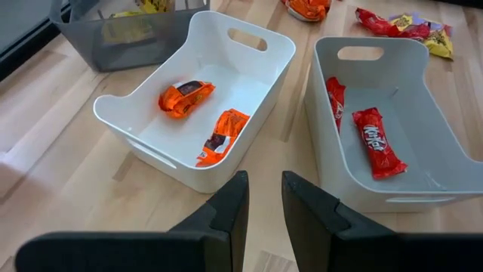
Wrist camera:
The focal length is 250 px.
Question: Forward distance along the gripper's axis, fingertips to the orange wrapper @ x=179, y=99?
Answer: approximately 191 millimetres

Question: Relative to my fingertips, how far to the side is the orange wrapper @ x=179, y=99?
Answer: 86 millimetres to the left

